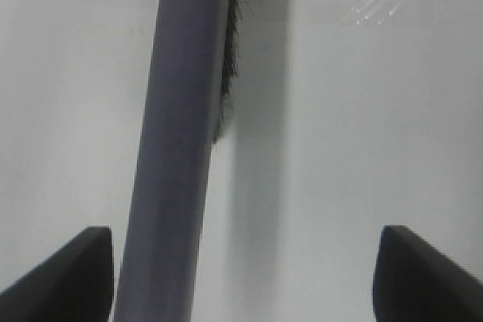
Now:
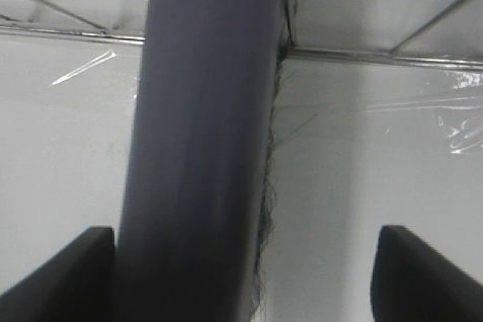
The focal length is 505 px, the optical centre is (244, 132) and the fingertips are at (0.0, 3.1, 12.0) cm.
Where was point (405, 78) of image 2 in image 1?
out of view
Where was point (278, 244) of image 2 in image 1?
[241, 89]
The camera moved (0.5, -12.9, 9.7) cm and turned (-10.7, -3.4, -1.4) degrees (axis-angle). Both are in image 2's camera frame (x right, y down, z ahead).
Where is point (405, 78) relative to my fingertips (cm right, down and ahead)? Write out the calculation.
In image 1: out of view, so can't triangulate
Depth ≈ 19.1 cm
Right of the camera = (x − centre x) × depth / focal length = (405 − 244) × 19.1 / 505 = 6.1 cm
Down from the camera = (y − centre y) × depth / focal length = (78 − 132) × 19.1 / 505 = -2.0 cm
Offset = (right, down, depth) − fingertips = (6.1, -2.0, 19.1) − (0.0, 3.1, 12.0) = (6.1, -5.1, 7.1) cm
Between the fingers? no
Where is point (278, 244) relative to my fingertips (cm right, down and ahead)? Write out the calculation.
In image 1: (241, 89)
Lens distortion: small
With the camera's turn undone = (241, 89) rotated by (10.7, 3.4, 1.4) degrees = (274, -9)
Disparity in y = -9 − 244 = -253 px
Pixels from centre = -9 − 132 = -141 px
Depth = (focal length × move down − pixels from centre × move ahead) / disparity = (505 × (-12.9) − (-141) × 9.7) / (-253) = (-6514.5 − (-1367.7)) / (-253) = -5146.8 / (-253) = 20.3 cm
Right of the camera = (x − centre x) × depth / focal length = (278 − 244) × 20.3 / 505 = 1.4 cm
Down from the camera = (y − centre y) × depth / focal length = (244 − 132) × 20.3 / 505 = 4.5 cm
Offset = (right, down, depth) − fingertips = (1.4, 4.5, 20.3) − (0.0, 3.1, 12.0) = (1.4, 1.4, 8.3) cm
Between the fingers? no
